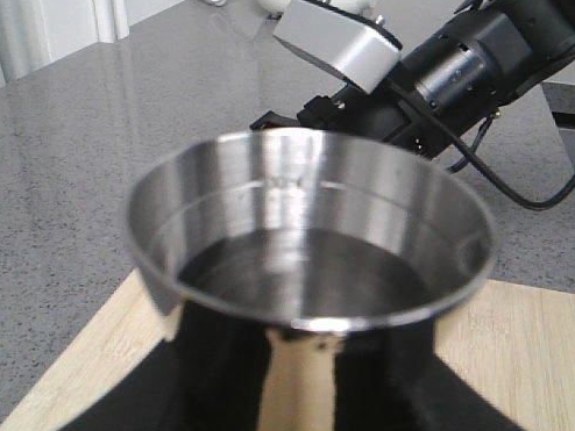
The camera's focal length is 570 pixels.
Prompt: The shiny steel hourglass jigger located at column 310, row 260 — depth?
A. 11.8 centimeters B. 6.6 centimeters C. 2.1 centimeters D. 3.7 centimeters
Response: A

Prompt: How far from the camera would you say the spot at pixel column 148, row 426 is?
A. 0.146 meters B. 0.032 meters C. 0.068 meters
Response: C

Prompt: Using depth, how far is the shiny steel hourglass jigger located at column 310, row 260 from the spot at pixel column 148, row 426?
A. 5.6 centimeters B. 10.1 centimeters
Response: A

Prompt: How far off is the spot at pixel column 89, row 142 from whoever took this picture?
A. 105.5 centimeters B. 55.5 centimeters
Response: B

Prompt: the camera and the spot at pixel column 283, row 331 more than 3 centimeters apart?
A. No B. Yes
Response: B

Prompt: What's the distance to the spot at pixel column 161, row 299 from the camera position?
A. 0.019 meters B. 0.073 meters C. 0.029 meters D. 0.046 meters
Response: B

